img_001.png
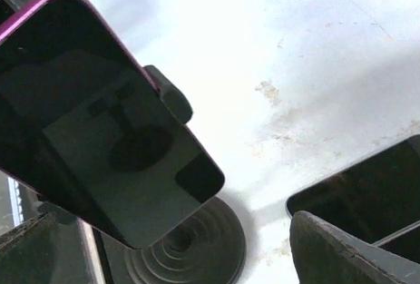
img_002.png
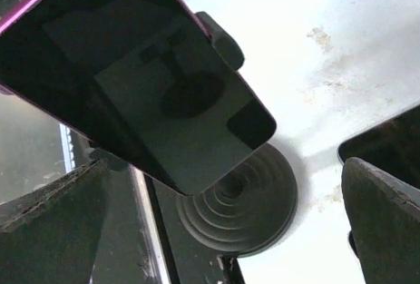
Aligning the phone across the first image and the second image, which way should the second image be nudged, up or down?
down
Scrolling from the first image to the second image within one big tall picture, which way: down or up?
down
